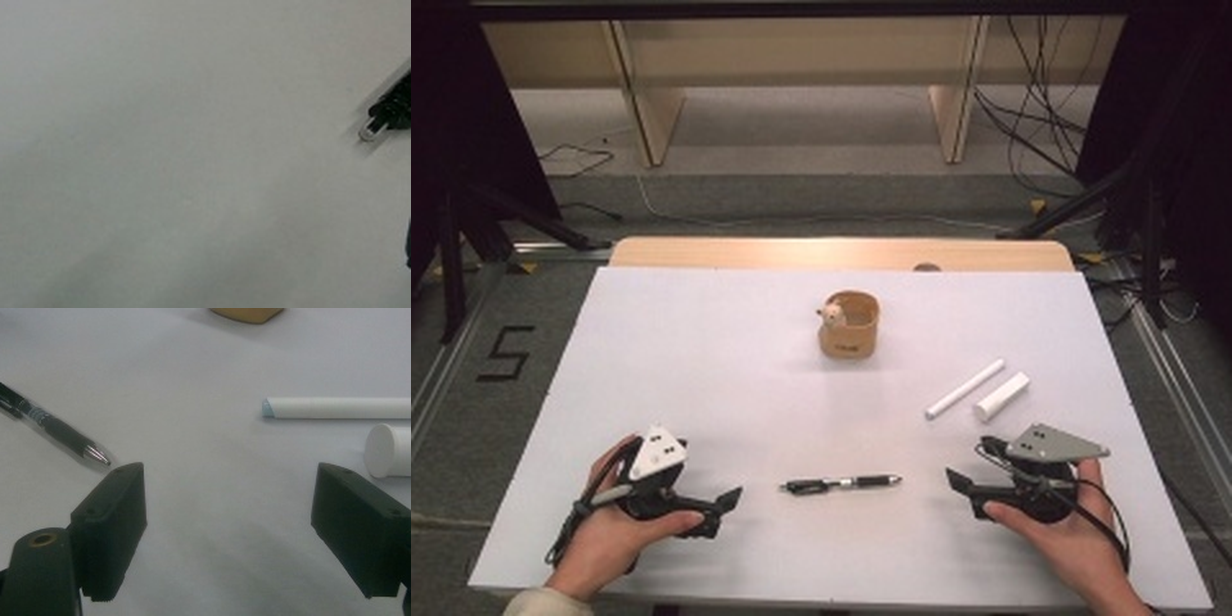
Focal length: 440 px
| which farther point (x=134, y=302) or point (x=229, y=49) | point (x=229, y=49) |
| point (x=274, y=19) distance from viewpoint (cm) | 19 |
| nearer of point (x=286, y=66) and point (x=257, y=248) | point (x=257, y=248) |
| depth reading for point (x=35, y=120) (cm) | 15 |
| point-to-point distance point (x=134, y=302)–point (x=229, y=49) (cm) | 10 |
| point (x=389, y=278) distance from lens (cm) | 13 |
